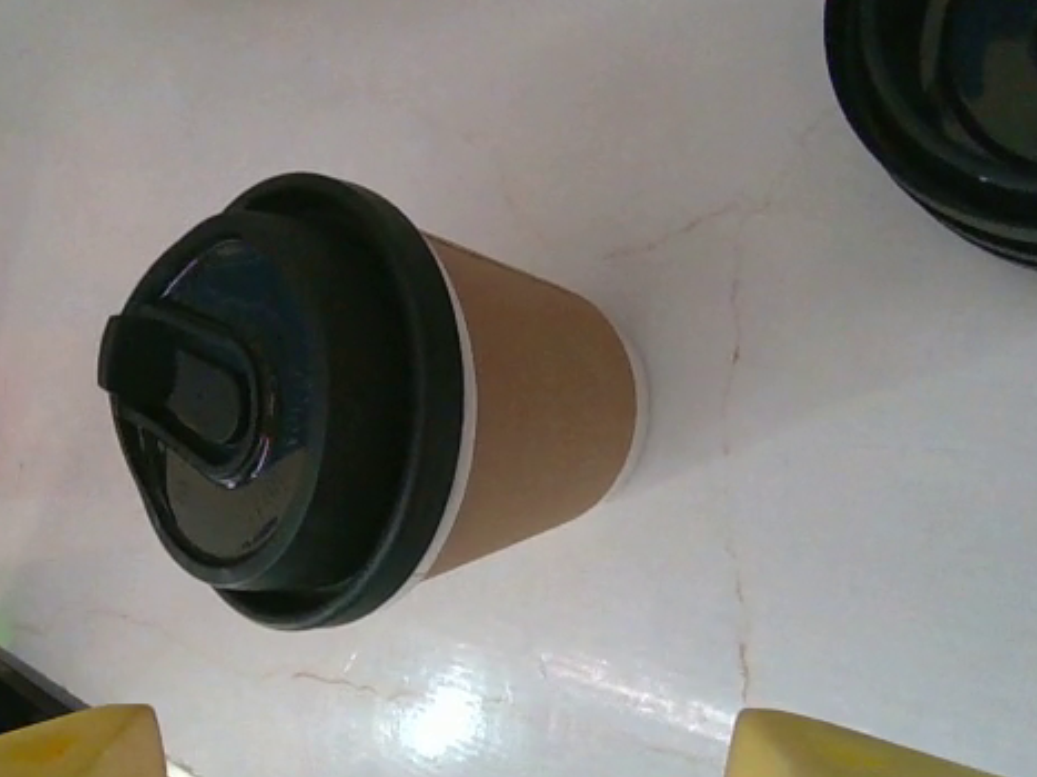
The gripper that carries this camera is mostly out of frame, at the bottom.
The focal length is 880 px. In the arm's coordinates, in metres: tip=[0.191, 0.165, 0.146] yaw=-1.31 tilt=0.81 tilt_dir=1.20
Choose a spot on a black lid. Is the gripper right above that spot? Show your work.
Black lid: pixel (283, 365)
Going straight down, the gripper lands at: (830, 578)
Gap right in the picture ≈ -0.056 m
Gap up in the picture ≈ 0.045 m
Picture right, in the arm's axes = (cos(yaw), sin(yaw)) = (cos(-1.31), sin(-1.31)) = (0.258, -0.966)
Picture up, in the arm's axes = (-sin(yaw), cos(yaw)) = (0.966, 0.258)
Move = gap right · picture right + gap up · picture up = -0.056 · (0.258, -0.966) + 0.045 · (0.966, 0.258) = (0.029, 0.066) m
Goal = tip + move = (0.191, 0.165) + (0.029, 0.066) = (0.220, 0.231) m
Distance to move = √(0.029² + 0.066²) = 0.072 m
Lined up (within 0.02 m)? 0.072 ≥ 0.02, so no
